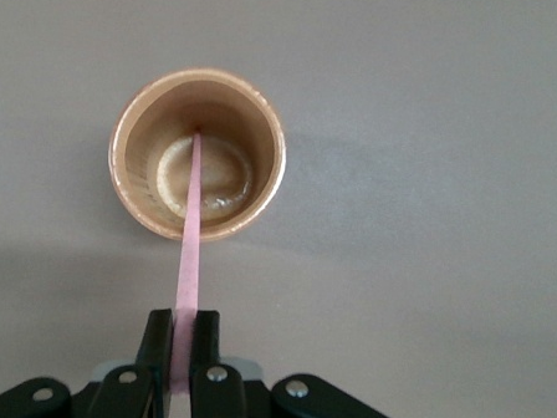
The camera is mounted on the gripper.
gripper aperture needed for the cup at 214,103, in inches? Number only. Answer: 3.1
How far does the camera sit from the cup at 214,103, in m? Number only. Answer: 0.260
